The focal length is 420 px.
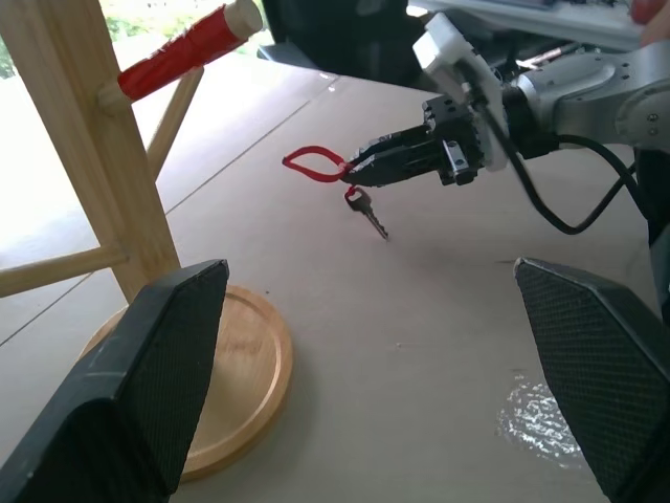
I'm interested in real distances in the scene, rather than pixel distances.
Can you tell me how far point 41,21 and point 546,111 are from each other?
11.06 inches

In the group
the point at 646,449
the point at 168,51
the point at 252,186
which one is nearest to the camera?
the point at 646,449

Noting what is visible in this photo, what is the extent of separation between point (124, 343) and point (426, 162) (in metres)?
0.272

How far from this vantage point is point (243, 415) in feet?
0.734

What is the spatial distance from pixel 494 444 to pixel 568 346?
0.173 m

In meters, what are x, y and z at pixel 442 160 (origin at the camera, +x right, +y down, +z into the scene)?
(0.078, -0.066, 0.299)

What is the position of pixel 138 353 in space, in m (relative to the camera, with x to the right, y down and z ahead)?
(-0.029, 0.015, 0.060)

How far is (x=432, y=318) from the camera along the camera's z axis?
28.7 cm

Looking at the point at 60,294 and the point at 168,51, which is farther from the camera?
the point at 60,294

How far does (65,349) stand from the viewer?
0.267 meters

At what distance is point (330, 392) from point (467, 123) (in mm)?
198

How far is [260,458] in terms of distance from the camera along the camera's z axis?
213mm

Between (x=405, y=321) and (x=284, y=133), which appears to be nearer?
(x=405, y=321)

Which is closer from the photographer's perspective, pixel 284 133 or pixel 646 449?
pixel 646 449

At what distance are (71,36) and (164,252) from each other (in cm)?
9.2

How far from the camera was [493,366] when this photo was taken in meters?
0.260

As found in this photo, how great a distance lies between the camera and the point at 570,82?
0.893 feet

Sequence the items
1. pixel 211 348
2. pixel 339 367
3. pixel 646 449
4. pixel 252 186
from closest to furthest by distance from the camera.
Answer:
pixel 646 449 < pixel 211 348 < pixel 339 367 < pixel 252 186

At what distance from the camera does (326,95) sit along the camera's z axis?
575 millimetres

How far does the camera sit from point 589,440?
7.3 cm

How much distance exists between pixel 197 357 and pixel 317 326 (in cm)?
20.2

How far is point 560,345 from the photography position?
82 millimetres

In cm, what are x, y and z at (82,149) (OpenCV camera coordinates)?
(-8.7, -3.6, 14.2)
